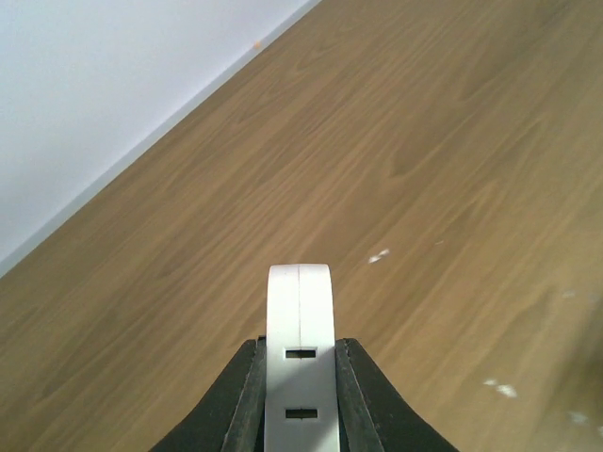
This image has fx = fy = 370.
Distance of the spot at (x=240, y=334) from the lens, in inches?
11.1 in
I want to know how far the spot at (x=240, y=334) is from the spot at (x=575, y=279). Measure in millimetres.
247 mm
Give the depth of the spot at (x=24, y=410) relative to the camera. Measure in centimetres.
27.9 cm
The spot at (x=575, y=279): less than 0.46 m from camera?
yes
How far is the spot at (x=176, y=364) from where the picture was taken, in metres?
0.278 m
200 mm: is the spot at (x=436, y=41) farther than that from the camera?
yes
